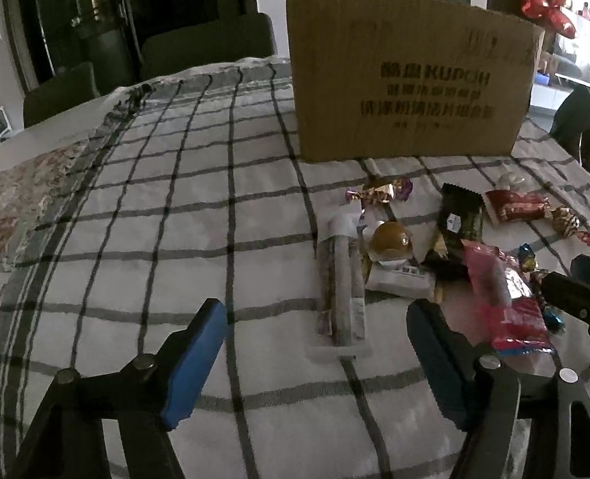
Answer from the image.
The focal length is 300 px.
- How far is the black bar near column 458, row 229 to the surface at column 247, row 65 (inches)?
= 21.8
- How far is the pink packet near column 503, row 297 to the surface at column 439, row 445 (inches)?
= 3.2
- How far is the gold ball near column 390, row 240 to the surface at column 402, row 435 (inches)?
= 4.5
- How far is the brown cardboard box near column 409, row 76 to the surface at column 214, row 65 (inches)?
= 21.1
